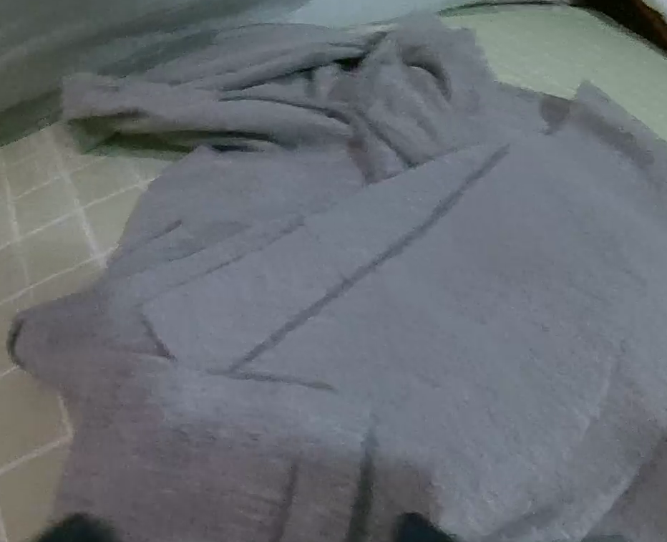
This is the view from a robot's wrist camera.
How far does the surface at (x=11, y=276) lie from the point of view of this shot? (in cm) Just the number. 23.5
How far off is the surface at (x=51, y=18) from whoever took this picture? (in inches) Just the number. 11.5
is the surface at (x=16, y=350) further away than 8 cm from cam yes
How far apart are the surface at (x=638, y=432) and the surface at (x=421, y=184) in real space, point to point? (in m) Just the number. 0.144
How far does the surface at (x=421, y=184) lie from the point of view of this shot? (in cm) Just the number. 25.0
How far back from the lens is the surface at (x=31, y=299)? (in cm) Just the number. 22.3
